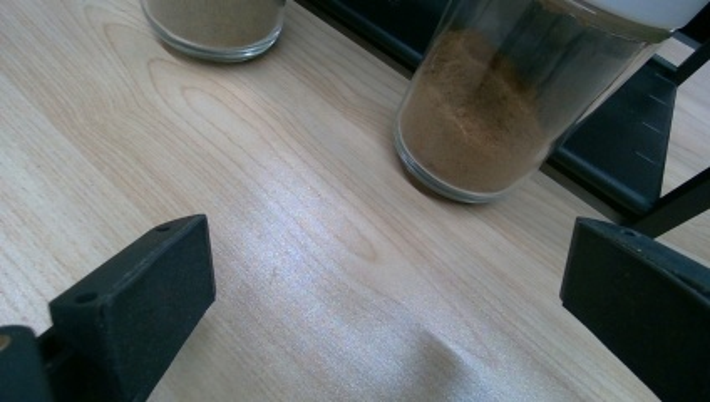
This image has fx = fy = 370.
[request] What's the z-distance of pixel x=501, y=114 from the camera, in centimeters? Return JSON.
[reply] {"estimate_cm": 12}
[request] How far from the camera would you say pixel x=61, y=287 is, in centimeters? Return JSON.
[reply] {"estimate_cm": 9}
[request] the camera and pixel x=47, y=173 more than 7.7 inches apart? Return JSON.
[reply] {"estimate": false}
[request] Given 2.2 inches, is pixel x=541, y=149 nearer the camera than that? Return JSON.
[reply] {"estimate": false}
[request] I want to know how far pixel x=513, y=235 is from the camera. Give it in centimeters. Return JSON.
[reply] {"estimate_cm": 15}
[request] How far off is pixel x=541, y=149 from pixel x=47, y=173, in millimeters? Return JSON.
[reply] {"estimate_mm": 160}
